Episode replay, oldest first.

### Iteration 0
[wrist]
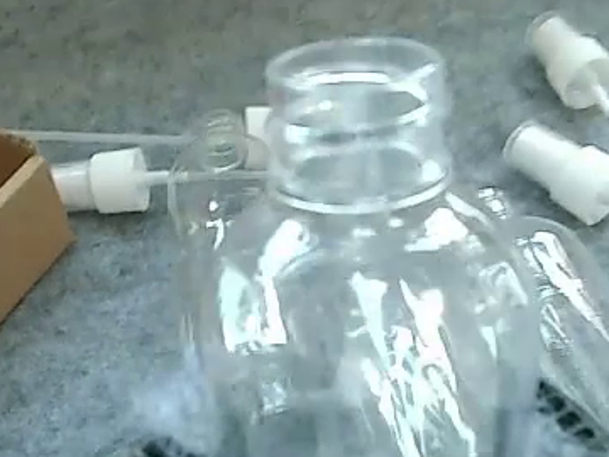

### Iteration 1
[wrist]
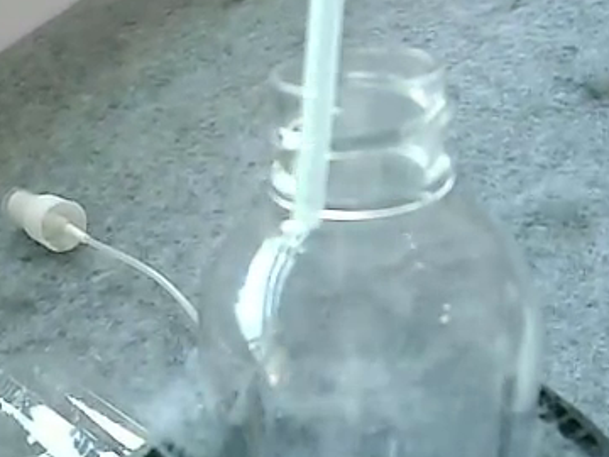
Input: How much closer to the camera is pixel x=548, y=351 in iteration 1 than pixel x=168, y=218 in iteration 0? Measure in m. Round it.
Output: 0.04 metres

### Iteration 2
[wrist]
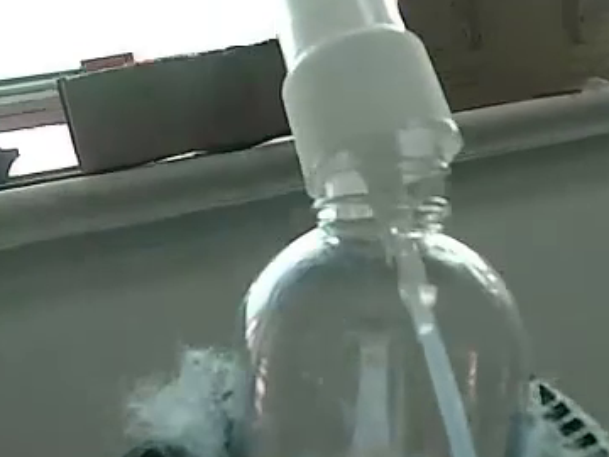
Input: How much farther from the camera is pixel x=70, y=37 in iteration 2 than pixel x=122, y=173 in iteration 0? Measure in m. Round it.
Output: 0.51 metres

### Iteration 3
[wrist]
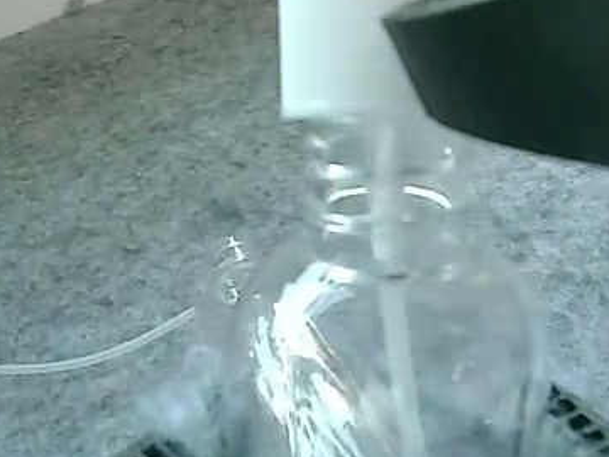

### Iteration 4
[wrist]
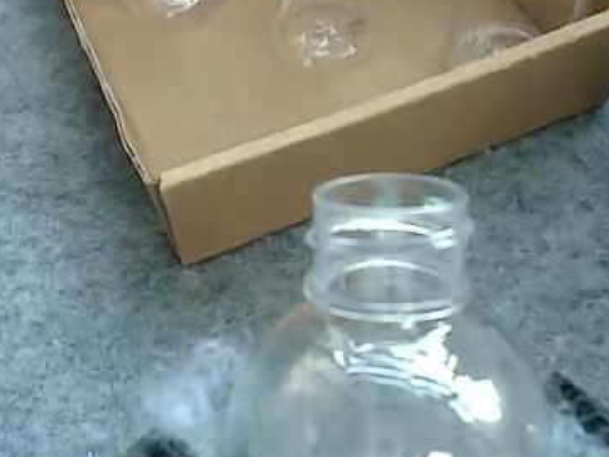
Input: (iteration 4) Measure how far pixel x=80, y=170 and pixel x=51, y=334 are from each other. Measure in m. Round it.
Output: roughly 0.06 metres

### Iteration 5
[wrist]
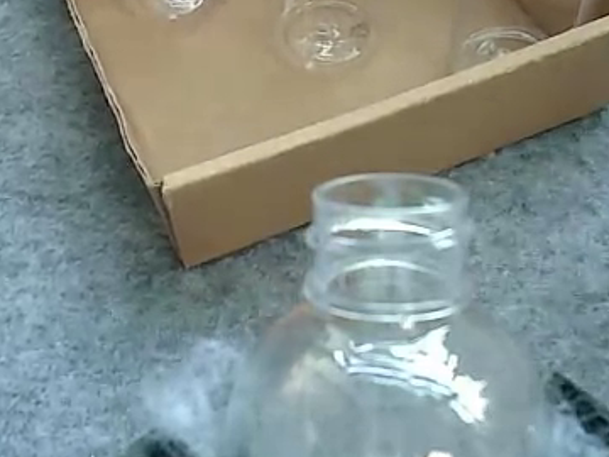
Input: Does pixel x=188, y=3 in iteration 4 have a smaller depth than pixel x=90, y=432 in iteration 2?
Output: yes
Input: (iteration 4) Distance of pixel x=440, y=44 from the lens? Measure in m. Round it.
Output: roughly 0.27 metres
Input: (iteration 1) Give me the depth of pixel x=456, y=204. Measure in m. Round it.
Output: roughly 0.30 metres
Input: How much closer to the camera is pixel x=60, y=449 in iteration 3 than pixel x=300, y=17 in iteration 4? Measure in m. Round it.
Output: 0.06 metres
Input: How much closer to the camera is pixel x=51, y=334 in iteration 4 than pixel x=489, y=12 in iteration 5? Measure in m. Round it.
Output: 0.07 metres
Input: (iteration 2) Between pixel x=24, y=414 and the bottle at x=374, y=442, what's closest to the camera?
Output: the bottle at x=374, y=442
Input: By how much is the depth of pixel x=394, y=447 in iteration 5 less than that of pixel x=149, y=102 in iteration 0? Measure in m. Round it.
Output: 0.23 metres
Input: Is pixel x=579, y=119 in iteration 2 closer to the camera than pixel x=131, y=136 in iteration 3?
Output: no
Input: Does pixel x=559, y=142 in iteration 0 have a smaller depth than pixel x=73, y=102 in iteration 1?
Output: yes
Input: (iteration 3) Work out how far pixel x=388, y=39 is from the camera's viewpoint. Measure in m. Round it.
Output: roughly 0.08 metres
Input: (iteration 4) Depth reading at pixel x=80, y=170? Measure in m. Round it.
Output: roughly 0.25 metres
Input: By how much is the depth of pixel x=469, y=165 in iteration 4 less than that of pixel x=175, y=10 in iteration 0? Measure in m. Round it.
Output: 0.13 metres
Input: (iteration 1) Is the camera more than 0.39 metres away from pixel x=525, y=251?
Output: no
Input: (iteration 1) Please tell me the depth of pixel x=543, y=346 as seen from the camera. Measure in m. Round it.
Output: roughly 0.24 metres
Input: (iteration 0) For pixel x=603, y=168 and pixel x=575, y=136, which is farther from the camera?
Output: pixel x=575, y=136
